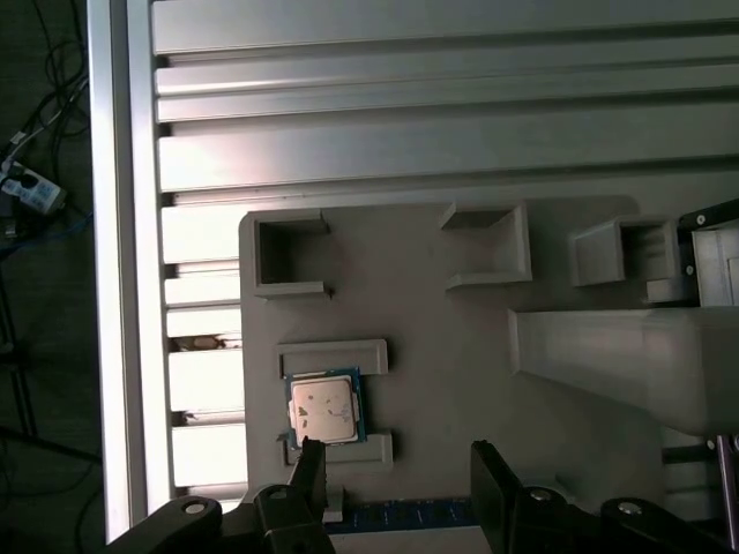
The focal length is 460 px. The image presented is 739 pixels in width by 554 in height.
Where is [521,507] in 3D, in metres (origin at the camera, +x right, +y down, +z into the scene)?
(0.033, 0.049, 0.099)

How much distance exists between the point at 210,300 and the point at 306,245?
0.06m

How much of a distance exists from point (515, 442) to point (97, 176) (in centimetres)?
26.7

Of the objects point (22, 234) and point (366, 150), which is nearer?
point (366, 150)

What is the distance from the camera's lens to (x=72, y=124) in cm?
109.2

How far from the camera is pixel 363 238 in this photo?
0.797 feet

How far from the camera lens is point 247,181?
0.25 metres

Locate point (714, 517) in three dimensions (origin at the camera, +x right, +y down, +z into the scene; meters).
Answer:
(0.185, 0.126, 0.243)

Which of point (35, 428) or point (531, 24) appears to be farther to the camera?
point (35, 428)

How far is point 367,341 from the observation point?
22.8 centimetres

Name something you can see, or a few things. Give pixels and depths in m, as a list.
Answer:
- grey fixture tray [462,346]: 0.241 m
- cpu [325,409]: 0.224 m

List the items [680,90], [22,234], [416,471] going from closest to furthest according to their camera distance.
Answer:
1. [416,471]
2. [680,90]
3. [22,234]

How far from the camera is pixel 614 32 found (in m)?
0.26

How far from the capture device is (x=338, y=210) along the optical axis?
24.4 cm

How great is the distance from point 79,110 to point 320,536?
1312 mm

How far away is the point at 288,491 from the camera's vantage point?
0.351 feet

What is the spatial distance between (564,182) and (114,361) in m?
0.27

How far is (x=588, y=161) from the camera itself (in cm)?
25.5
